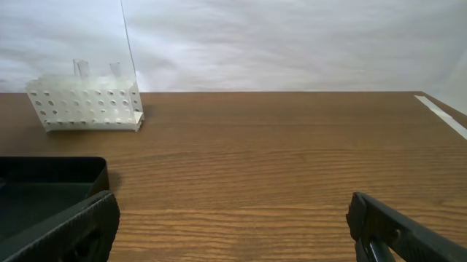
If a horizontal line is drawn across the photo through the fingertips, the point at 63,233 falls below it.
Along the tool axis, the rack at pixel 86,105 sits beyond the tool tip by 29.8 cm.
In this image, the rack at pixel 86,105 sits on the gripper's left.
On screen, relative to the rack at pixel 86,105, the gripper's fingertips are lower.
